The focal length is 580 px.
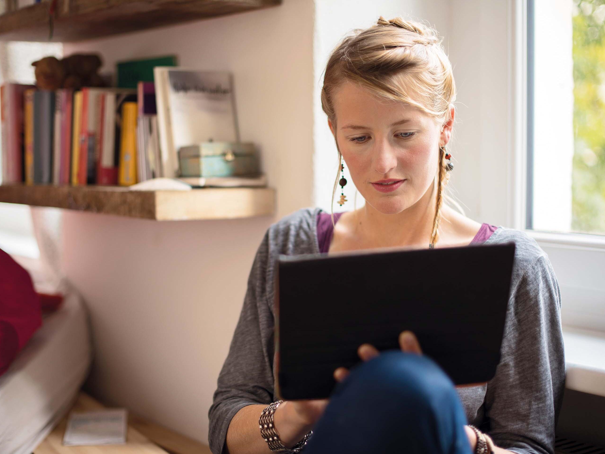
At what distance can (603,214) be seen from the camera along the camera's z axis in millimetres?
1207

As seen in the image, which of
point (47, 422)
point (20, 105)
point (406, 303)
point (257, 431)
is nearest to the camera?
point (406, 303)

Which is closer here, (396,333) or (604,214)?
(396,333)

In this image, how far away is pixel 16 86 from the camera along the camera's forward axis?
1.73 m

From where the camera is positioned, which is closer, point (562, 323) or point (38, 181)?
point (562, 323)

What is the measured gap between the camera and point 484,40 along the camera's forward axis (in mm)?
1301

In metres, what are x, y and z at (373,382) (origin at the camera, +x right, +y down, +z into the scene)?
(0.07, 0.15, 0.55)

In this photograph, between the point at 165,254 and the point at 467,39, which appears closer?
the point at 467,39

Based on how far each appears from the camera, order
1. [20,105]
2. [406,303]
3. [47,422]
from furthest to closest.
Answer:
[20,105] → [47,422] → [406,303]

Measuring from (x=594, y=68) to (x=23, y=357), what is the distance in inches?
58.0

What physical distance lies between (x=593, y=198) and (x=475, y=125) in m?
0.30

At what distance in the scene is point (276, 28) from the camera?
125 centimetres

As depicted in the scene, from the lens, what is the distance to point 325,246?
1.09 m

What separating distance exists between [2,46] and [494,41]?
1.61 m

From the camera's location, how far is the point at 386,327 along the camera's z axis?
62cm

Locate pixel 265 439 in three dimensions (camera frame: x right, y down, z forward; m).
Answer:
(-0.06, 0.31, 0.85)

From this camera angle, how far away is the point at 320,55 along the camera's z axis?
118cm

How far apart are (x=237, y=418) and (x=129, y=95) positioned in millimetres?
934

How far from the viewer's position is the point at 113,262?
1.78 metres

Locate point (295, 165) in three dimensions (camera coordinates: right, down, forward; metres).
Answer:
(-0.02, -0.13, 1.25)

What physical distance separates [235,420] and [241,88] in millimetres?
766

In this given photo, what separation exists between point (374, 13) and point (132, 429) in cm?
122

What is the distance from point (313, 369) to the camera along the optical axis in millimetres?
627
